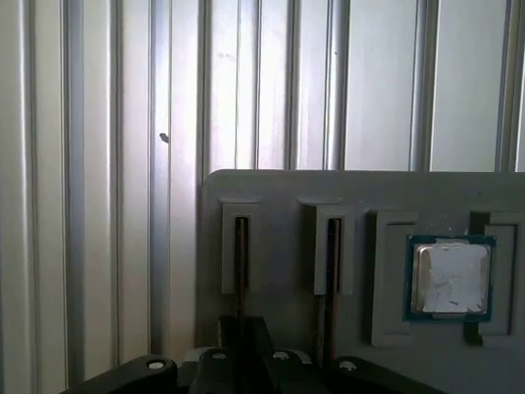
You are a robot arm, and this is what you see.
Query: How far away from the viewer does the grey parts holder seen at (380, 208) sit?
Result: From where the picture was taken, the grey parts holder seen at (380, 208) is about 17 cm away.
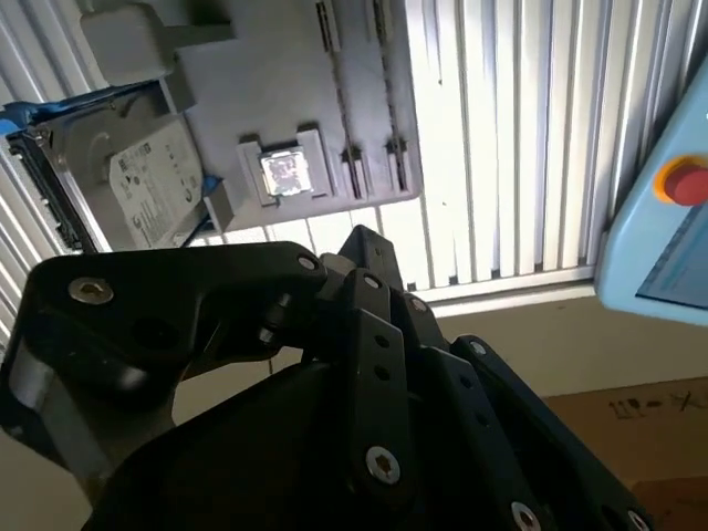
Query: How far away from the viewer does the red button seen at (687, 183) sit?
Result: From where the picture was taken, the red button seen at (687, 183) is about 31 cm away.
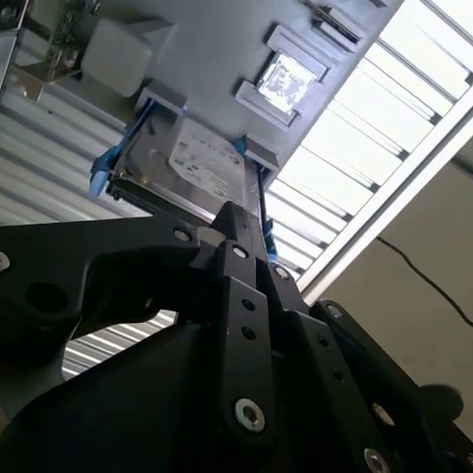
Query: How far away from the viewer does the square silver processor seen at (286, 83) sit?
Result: From where the picture was taken, the square silver processor seen at (286, 83) is about 31 cm away.
